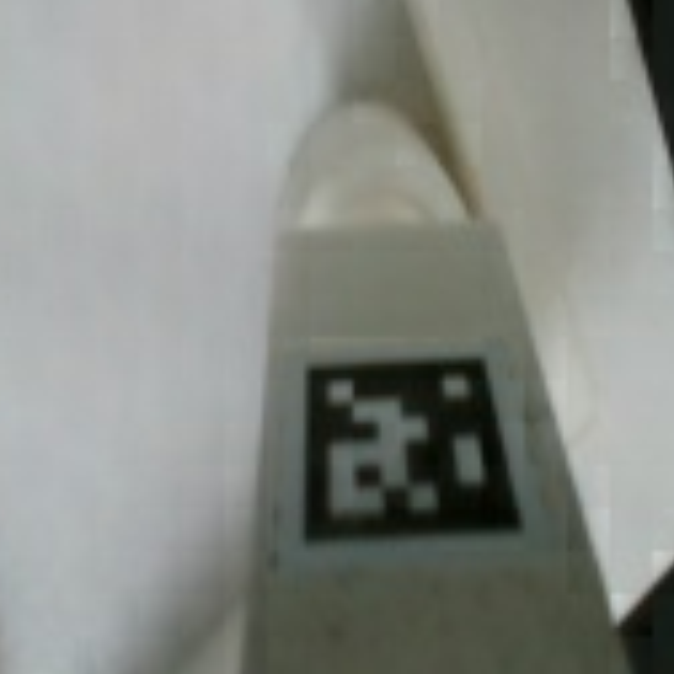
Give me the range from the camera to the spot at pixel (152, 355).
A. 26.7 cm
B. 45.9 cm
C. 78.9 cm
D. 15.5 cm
D
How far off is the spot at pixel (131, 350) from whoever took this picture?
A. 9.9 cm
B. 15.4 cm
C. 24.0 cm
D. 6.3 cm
B
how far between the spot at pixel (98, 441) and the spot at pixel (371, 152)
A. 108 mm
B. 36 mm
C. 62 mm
C
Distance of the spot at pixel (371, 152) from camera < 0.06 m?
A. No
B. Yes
A
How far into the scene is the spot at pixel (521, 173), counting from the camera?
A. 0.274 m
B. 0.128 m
B
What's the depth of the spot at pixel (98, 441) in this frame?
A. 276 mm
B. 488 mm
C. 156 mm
C
